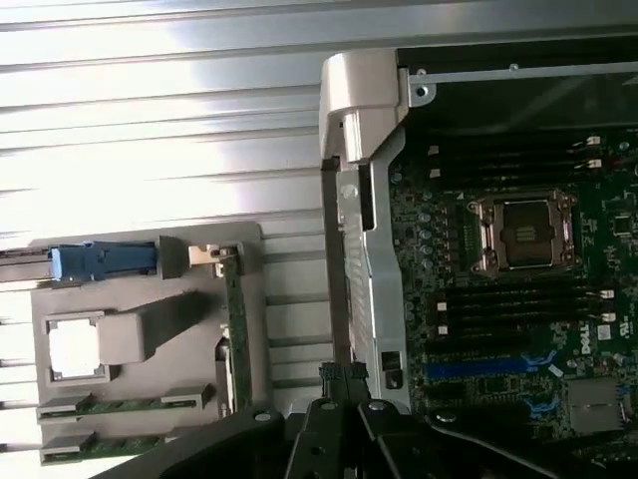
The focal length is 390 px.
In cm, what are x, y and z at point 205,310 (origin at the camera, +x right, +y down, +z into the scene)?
(-10.3, 6.1, 36.2)

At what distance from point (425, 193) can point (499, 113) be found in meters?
0.09

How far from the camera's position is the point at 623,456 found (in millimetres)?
357

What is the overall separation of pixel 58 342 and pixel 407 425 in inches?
14.16

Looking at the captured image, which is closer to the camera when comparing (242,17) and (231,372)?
(231,372)

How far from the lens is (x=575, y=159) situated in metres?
0.35

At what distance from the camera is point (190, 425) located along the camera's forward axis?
1.174ft

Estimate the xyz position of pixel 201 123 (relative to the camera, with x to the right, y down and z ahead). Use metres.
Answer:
(-0.110, -0.115, 0.372)

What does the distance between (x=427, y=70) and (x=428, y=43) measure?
7.62 inches

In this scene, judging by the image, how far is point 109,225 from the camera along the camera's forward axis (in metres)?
0.37

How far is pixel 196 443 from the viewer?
3.36 inches

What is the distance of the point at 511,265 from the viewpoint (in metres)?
0.35

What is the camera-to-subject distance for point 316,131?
0.37 metres

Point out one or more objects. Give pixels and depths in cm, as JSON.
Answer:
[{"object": "square processor chip", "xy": [73, 346], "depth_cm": 34.7}, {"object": "processor socket", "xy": [523, 231], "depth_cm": 35.4}, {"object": "upright green card", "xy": [235, 329], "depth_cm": 30.2}]

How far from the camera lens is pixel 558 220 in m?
0.35

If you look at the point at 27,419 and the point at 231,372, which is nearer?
the point at 231,372

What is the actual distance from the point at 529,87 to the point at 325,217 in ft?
0.60
